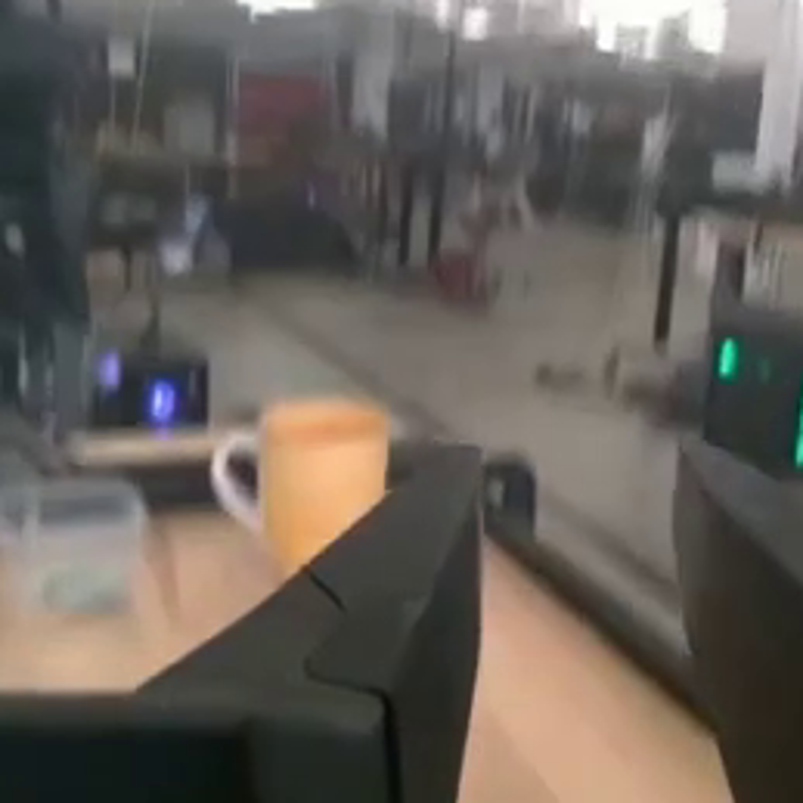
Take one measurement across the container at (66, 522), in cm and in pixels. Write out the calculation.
True span ~ 8.0 cm
Opposite edges: (65, 479), (65, 609)
Span in the image = 609 - 479 = 130 px
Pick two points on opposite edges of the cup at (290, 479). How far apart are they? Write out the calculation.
True span ~ 12.4 cm
Opposite edges: (239, 523), (379, 406)
Span in the image = sqrt((379 - 239)**2 + (523 - 406)**2) = 182 px
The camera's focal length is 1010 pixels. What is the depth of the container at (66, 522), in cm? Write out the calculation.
Distance = focal length * true span / span in the image = 1010 * 8.0 / 130 = 62.2 cm
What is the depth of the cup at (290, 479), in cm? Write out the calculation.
Distance = focal length * true span / span in the image = 1010 * 12.4 / 182 = 68.8 cm
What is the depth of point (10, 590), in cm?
61.8
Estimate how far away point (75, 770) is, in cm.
3.5
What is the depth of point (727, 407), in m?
3.702
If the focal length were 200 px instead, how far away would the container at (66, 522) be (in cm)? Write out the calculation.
Distance = focal length * true span / span in the image = 200 * 8.0 / 130 = 12.3 cm
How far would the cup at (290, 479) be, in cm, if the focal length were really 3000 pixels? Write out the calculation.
Distance = focal length * true span / span in the image = 3000 * 12.4 / 182 = 204.4 cm
